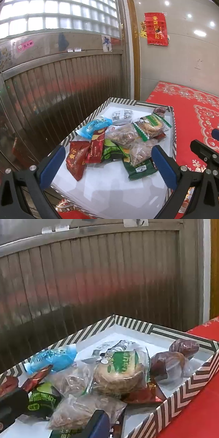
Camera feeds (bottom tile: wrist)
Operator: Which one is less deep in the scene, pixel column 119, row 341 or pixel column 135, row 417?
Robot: pixel column 135, row 417
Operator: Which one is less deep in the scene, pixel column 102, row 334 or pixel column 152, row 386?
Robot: pixel column 152, row 386
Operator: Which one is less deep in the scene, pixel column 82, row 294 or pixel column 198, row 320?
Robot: pixel column 82, row 294
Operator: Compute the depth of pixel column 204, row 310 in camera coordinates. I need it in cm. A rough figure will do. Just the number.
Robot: 72
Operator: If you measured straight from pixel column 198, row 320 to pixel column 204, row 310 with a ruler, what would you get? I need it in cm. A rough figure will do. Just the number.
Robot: 4
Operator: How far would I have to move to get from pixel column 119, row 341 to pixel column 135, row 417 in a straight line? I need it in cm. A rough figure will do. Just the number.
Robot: 14
